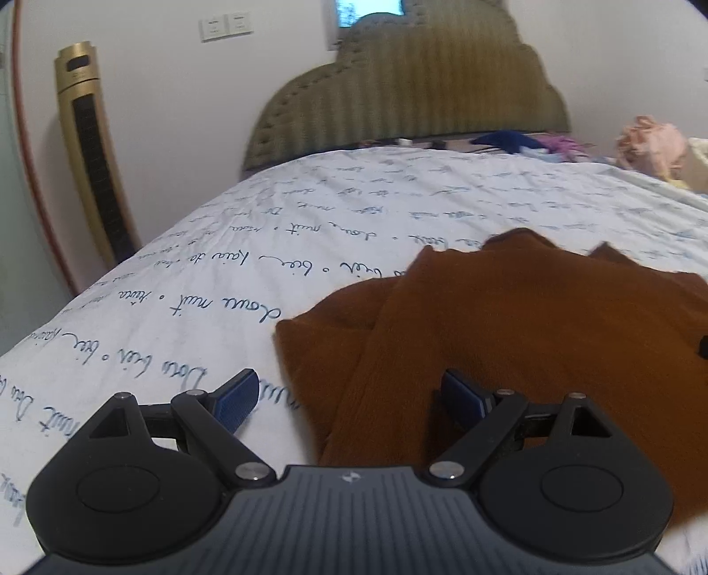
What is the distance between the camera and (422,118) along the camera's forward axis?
4.018 feet

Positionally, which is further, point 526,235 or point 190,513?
point 526,235

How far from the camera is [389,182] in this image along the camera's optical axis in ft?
1.57

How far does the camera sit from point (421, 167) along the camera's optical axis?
541 mm

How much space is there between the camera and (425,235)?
334 mm

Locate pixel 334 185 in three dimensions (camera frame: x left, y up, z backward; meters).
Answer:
(0.023, 0.157, -0.468)

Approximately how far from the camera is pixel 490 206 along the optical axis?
1.282ft

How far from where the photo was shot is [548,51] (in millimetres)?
1399

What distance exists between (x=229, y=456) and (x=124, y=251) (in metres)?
0.93

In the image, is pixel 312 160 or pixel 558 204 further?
pixel 312 160

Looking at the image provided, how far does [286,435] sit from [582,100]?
2598 millimetres

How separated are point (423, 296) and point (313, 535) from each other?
0.636ft

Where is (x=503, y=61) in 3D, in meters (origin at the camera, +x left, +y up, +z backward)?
(-0.796, 1.201, -1.263)

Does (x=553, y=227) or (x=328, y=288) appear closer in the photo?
(x=328, y=288)

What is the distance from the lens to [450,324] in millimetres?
198

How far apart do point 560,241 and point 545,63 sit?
6.720ft

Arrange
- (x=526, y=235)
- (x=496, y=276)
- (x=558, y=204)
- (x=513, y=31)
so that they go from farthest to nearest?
(x=513, y=31)
(x=558, y=204)
(x=526, y=235)
(x=496, y=276)

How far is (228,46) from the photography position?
0.81 m

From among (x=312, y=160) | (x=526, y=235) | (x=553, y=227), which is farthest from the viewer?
(x=312, y=160)

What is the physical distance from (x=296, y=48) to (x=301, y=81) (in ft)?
0.46

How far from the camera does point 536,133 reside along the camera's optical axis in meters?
1.57

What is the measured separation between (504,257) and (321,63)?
110.0 cm

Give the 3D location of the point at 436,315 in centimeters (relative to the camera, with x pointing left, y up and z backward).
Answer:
(-5.5, -1.4, -20.7)
